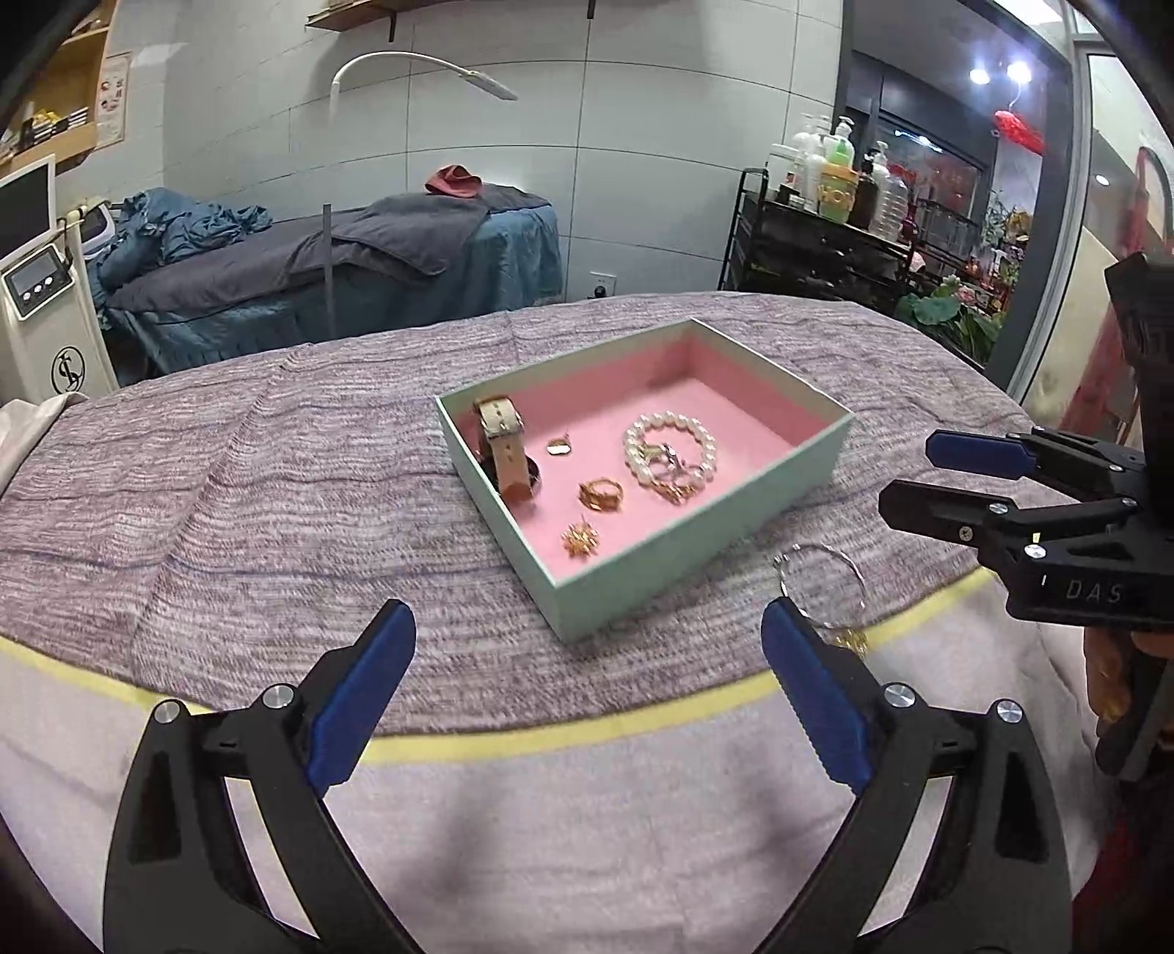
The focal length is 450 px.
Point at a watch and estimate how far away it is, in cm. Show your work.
Pixel: (503, 428)
Opposite edges: (496, 397), (513, 501)
Size in the image = sqrt((513 - 496)^2 + (501 - 397)^2) = 105 px
Actual size ≈ 5.5 cm
Depth = focal length * actual size / size in the image = 450 * 5.5 / 105 = 23.6 cm
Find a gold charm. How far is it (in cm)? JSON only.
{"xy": [580, 538], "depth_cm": 22.7}
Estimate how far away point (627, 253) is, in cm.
127.7
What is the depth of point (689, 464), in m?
0.27
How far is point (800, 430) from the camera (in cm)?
26.8
